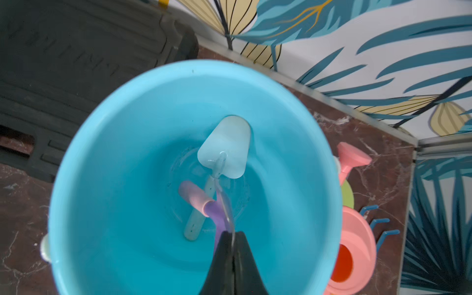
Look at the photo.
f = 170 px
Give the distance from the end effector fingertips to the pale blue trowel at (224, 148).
143 mm

